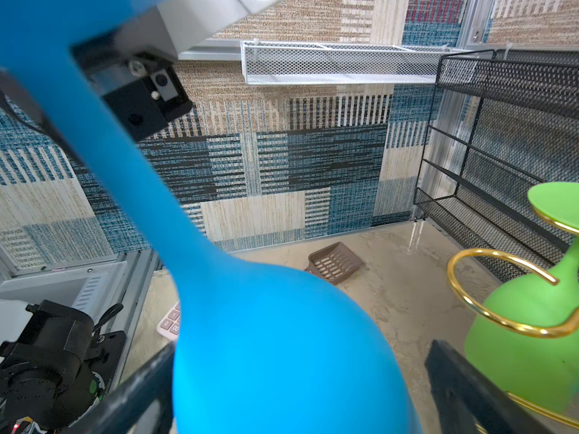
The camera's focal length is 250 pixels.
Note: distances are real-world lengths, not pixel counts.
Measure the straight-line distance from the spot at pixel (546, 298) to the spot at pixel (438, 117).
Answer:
55.9 centimetres
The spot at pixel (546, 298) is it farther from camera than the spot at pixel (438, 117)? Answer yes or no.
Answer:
No
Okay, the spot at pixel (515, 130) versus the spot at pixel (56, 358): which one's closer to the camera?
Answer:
The spot at pixel (56, 358)
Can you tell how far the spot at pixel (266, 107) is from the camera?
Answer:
52.5 centimetres
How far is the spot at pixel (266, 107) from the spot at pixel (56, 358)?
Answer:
47.3 centimetres
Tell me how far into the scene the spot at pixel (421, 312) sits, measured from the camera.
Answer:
44.7 centimetres
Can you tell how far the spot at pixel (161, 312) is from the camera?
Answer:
48.1 centimetres
